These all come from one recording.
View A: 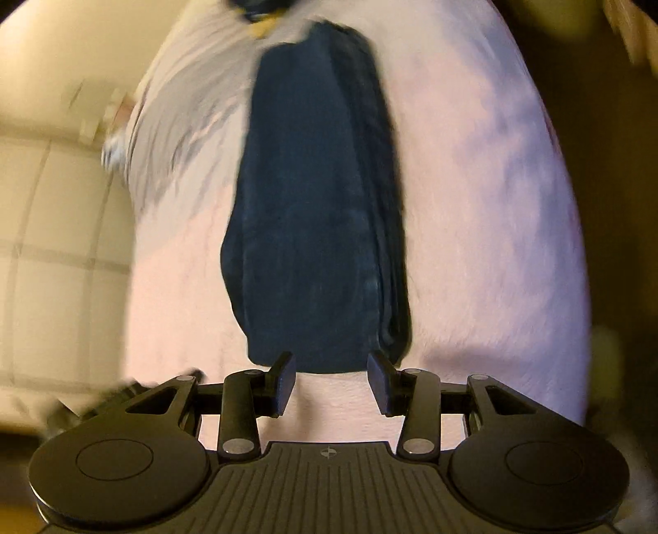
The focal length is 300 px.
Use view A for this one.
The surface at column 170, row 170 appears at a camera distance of 87.6 centimetres.
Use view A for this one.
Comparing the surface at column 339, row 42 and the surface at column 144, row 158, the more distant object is the surface at column 144, row 158.
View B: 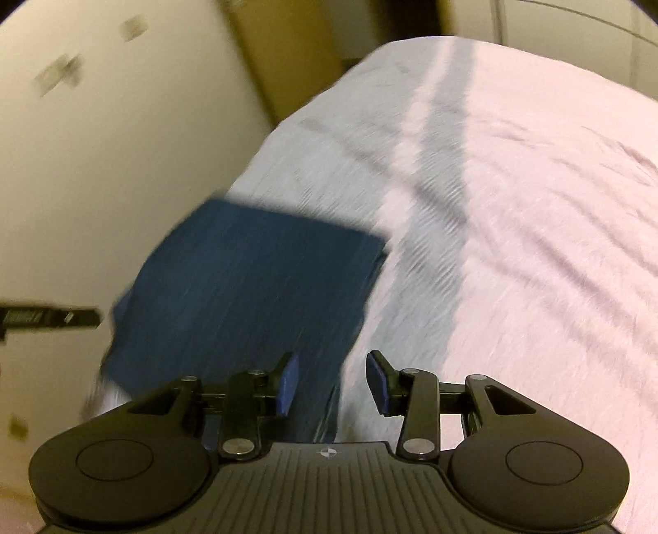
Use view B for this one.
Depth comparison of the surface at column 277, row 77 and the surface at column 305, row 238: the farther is the surface at column 277, row 77.
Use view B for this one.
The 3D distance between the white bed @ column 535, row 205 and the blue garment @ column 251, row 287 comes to 32.2 centimetres.
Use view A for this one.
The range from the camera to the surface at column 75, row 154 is 154.4 centimetres.
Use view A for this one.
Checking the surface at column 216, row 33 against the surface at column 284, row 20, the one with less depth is the surface at column 284, row 20.
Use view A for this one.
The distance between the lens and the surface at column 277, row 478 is 4.8 centimetres.
